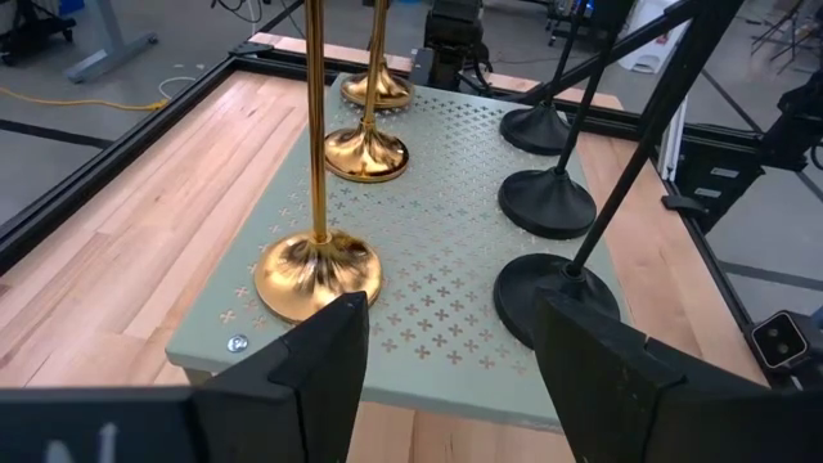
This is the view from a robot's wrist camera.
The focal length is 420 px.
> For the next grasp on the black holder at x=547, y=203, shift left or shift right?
Right.
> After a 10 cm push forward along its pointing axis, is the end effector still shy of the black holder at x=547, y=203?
Yep.
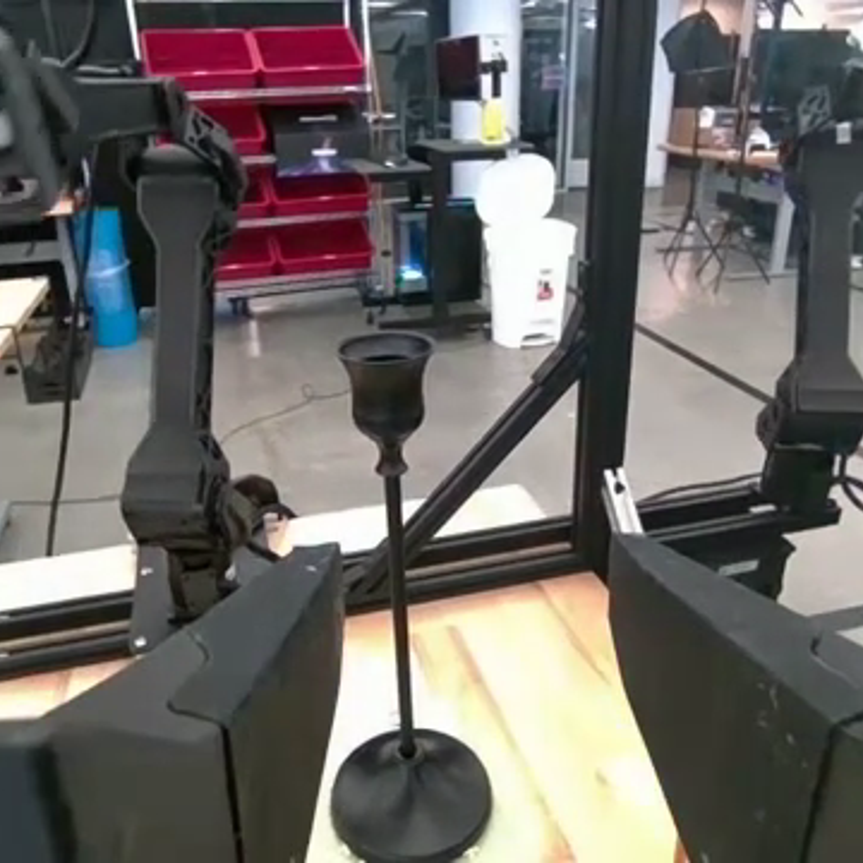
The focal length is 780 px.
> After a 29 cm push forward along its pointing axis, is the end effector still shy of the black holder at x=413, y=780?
Nope.
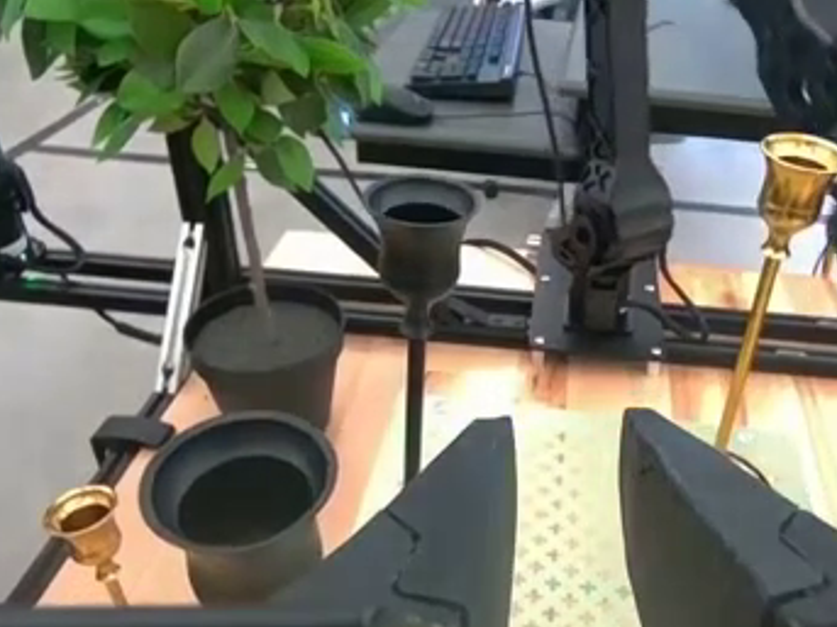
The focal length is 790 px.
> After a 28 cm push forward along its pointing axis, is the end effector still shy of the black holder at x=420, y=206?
Nope.
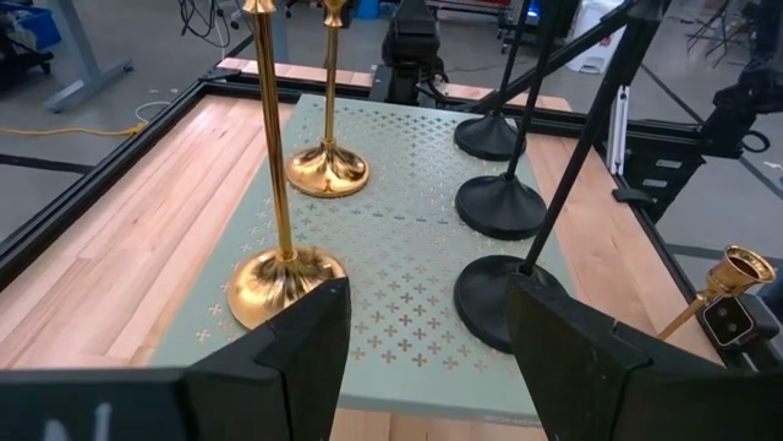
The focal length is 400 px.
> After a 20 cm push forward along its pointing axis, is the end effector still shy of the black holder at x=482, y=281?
Nope.
